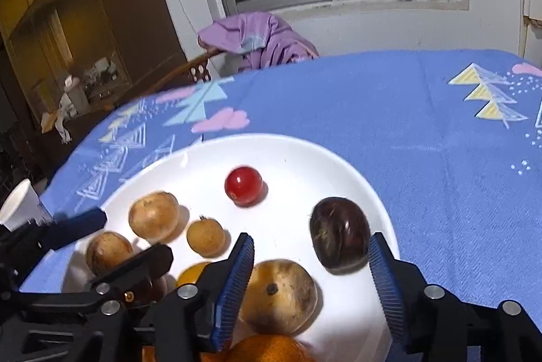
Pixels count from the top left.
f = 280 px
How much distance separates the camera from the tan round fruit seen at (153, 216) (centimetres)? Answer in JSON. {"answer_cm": 18.3}
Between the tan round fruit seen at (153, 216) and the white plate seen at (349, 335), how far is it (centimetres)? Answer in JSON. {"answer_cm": 16.0}
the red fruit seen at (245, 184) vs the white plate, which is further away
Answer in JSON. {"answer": "red fruit"}
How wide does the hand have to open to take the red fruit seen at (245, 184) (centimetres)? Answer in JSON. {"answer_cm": 2.9}
